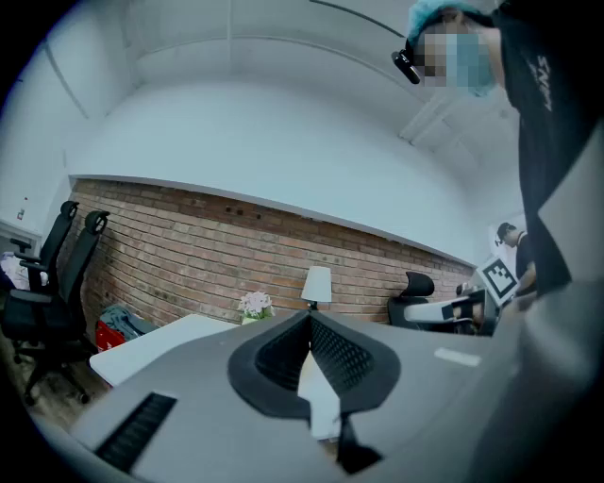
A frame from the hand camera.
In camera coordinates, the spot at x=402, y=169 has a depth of 1150 mm.
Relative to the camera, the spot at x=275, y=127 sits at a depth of 886 mm.
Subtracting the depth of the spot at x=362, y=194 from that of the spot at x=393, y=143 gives 316 mm.
